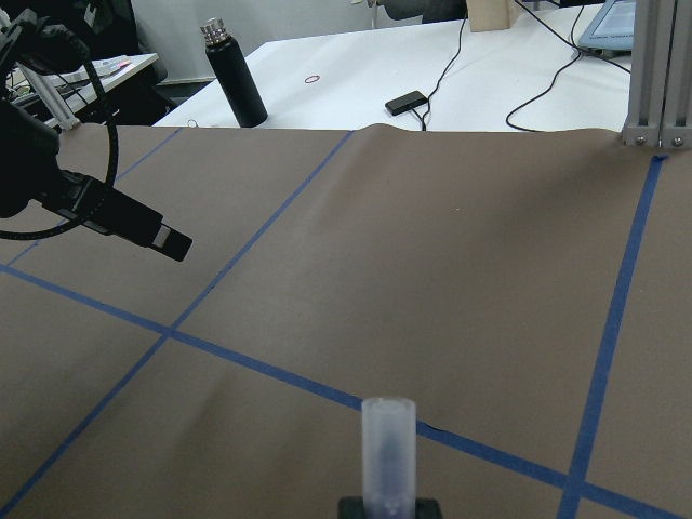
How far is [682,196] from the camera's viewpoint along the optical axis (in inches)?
17.88

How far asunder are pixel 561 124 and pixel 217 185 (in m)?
0.54

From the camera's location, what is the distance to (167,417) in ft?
1.45

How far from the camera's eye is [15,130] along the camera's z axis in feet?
1.09

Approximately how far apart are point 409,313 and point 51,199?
298 millimetres

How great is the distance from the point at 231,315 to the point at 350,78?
82.5cm

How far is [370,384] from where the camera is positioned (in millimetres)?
407

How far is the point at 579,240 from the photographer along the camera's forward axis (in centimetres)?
45.4

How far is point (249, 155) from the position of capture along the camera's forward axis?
787mm

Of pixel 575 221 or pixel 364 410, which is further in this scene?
pixel 575 221

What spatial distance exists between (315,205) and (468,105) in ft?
1.47

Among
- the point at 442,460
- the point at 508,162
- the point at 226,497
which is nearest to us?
the point at 442,460

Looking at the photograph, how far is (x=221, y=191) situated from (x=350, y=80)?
1.886ft

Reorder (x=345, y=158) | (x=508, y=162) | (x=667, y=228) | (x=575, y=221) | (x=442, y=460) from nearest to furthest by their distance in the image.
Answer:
(x=442, y=460)
(x=667, y=228)
(x=575, y=221)
(x=508, y=162)
(x=345, y=158)

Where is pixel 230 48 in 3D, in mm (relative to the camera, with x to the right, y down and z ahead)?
(-237, -431, 1024)

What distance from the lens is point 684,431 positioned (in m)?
0.31

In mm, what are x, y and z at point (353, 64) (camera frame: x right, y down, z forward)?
(17, -481, 1241)

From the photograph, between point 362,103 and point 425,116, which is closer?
point 425,116

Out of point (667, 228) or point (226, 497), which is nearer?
point (226, 497)

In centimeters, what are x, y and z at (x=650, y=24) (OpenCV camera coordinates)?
(26.8, -20.6, 43.8)

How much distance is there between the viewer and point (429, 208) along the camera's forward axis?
0.55 m

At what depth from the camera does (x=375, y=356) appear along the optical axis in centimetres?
42.7

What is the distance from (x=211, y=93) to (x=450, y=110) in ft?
2.40
